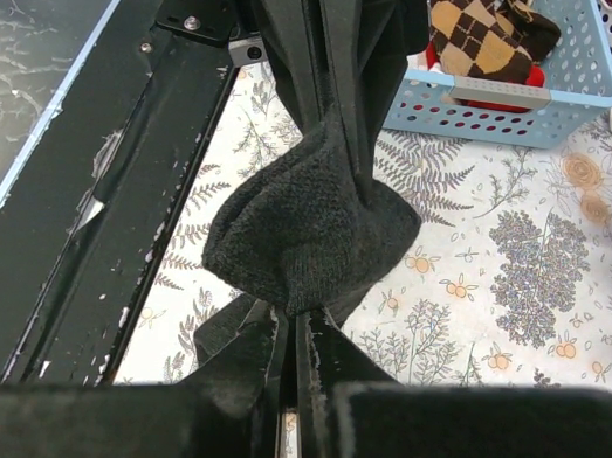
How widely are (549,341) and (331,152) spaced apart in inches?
13.99

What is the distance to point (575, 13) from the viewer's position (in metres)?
0.48

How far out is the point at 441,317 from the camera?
0.40 meters

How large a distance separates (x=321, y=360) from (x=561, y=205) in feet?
1.44

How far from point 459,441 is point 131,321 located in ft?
1.17

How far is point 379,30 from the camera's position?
6.59 inches

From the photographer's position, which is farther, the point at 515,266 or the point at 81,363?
the point at 515,266

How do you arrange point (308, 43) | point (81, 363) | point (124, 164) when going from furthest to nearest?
point (124, 164) > point (81, 363) > point (308, 43)

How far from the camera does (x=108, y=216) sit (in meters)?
0.39

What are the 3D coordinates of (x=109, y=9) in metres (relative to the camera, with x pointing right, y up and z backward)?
(-0.186, 0.208, -0.474)

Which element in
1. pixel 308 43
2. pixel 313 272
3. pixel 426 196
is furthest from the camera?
pixel 426 196

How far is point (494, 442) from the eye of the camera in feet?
0.10

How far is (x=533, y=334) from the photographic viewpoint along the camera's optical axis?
40.2 cm

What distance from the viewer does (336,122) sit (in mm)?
128

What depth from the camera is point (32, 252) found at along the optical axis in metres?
0.36

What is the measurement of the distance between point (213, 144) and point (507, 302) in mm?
276

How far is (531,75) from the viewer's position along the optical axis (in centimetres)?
42.9

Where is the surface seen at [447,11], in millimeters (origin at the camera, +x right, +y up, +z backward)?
(134, 207, -484)

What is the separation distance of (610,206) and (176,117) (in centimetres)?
40.2

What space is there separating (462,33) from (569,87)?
11.1 cm

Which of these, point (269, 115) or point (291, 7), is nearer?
point (291, 7)

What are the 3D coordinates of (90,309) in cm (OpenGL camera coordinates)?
(-15.3, -5.7, -35.5)

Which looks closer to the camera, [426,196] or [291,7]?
[291,7]
